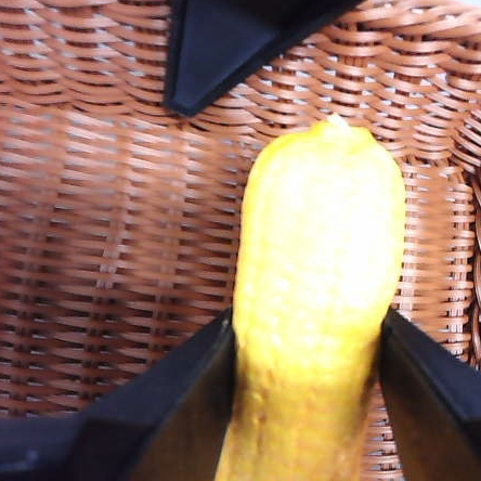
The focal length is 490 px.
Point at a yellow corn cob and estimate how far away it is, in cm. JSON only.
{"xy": [324, 198], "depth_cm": 13.6}
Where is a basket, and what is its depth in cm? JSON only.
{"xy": [98, 198], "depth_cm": 19.0}
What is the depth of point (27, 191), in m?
0.188
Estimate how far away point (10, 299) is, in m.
0.182
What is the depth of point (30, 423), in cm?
8.0
